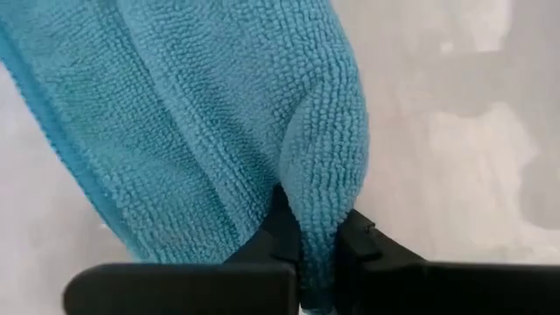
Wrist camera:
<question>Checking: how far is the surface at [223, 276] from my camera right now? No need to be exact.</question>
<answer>Close to 0.04m.</answer>
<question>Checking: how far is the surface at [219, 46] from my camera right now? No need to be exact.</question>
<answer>Close to 0.10m.</answer>
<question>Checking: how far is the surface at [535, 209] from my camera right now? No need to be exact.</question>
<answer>Close to 0.14m.</answer>
